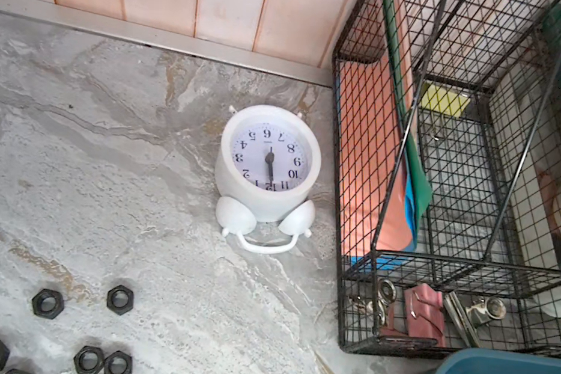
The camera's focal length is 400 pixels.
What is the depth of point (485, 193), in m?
0.427
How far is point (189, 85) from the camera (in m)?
0.383
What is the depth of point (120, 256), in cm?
31.2
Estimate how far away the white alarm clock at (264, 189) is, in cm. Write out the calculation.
Actual span ≈ 11.8 cm
Edge pixels: (257, 252), (274, 106)
Span in pixels = √((274 − 257)² + (252 − 106)²) = 147 px
Depth = focal length × actual span / span in pixels = 400 × 11.8 / 147 = 32.1 cm
